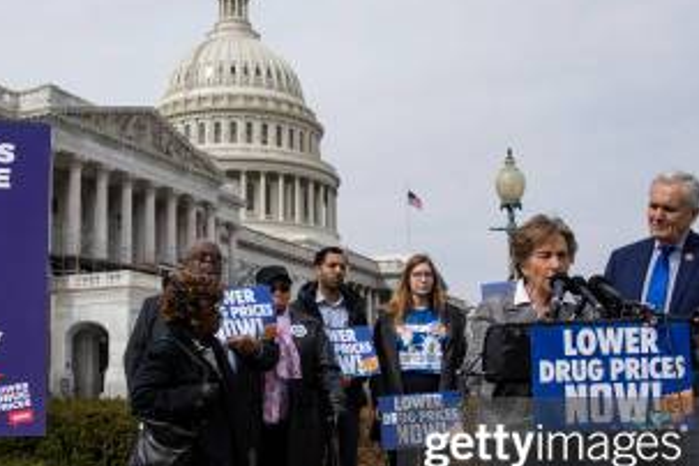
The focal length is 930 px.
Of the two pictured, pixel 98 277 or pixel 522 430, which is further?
pixel 98 277

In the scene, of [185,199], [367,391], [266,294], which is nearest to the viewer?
[266,294]

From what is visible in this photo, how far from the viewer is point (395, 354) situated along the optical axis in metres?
7.18

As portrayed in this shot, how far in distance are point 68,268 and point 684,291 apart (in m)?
55.5

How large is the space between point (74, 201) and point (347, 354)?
52.8 m

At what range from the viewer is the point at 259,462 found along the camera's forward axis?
627 cm

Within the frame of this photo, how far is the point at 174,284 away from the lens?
493cm

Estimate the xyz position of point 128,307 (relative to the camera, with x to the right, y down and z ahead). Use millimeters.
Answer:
(-10709, 3620, 44190)

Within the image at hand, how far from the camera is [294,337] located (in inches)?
262

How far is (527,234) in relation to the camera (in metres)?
4.28

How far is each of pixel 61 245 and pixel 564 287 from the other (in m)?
55.5

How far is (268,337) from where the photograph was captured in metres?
5.81

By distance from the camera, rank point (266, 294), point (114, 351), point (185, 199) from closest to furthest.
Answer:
1. point (266, 294)
2. point (114, 351)
3. point (185, 199)

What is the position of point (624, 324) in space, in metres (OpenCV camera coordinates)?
(0.99, 0.34, 3.48)

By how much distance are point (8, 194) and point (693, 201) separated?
3.32 m

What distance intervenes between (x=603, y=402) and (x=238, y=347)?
243 centimetres

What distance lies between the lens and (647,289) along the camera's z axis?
5.10 m

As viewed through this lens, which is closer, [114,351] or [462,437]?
[462,437]

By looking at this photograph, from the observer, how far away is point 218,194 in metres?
73.3

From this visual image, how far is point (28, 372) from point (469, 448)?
1.81 metres

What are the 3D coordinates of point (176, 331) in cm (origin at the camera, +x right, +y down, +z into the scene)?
(-93, 53, 493)

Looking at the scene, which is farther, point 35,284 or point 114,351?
point 114,351

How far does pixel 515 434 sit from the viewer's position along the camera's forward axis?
3694 millimetres
